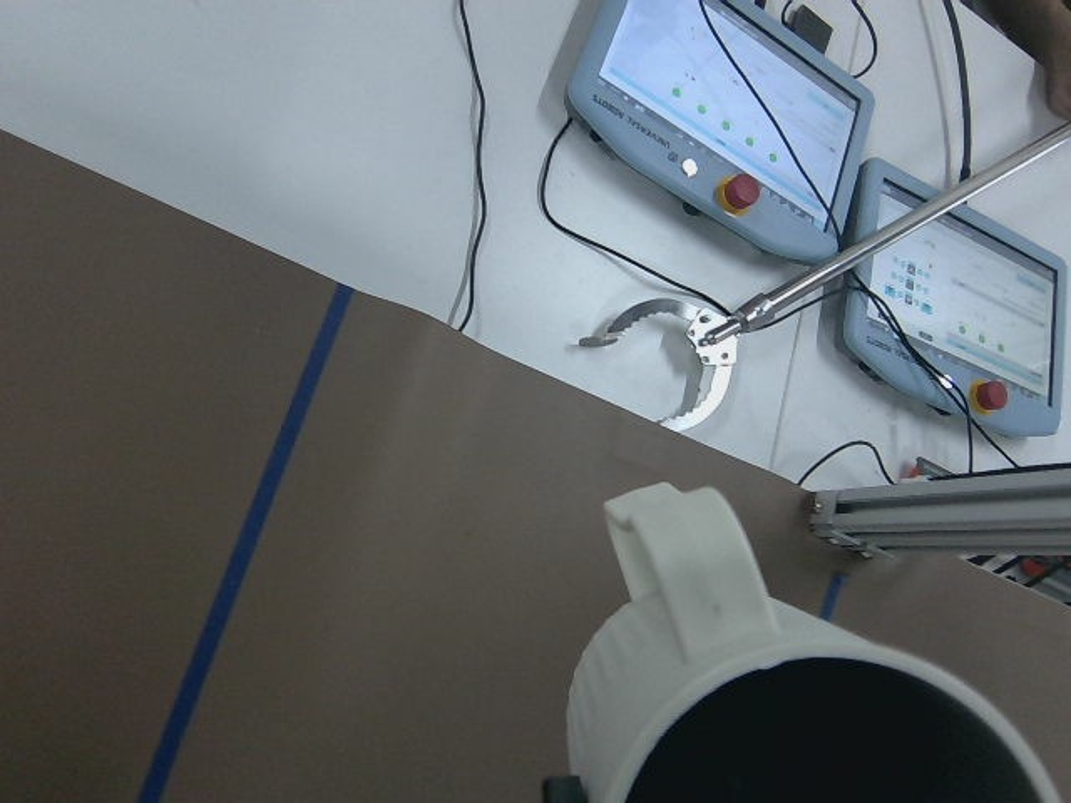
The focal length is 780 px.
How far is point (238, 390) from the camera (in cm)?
43.7
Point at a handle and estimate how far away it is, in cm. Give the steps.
Position in the image: (681, 547)
Edge pixels: (661, 483), (715, 645)
Size in pixels = sqrt((715 - 661)^2 + (645 - 483)^2) = 171 px
Real size ≈ 3.8 cm
Distance = focal length * real size / size in pixels = 780 * 3.8 / 171 = 17.3 cm
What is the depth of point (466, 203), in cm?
63.1
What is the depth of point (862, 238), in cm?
74.6
